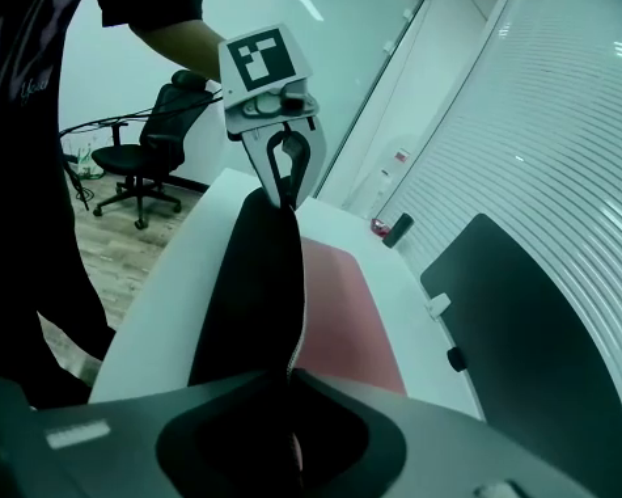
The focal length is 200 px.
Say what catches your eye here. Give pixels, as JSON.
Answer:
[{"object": "office chair", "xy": [152, 131]}]

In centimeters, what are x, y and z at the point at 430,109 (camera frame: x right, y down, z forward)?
(112.0, -131.2, 156.1)

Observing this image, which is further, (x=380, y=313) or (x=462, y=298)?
(x=462, y=298)

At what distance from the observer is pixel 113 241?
963 mm

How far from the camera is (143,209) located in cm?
131.9

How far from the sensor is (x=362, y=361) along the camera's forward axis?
24.0 centimetres

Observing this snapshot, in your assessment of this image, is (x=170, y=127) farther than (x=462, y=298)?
Yes

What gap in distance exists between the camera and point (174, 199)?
1463 millimetres

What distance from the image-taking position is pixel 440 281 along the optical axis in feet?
1.488

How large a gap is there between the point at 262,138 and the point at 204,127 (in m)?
1.795

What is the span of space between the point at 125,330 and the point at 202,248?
0.160 m

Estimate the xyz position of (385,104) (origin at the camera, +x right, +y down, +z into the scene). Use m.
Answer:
(0.674, -1.284, 1.554)

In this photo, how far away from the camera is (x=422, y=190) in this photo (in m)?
0.644

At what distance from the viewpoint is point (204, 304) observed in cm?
20.3

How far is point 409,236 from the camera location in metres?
0.644

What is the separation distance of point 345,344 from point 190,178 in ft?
6.875

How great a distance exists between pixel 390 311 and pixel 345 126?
4.977 ft

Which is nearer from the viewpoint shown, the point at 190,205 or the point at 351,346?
the point at 351,346
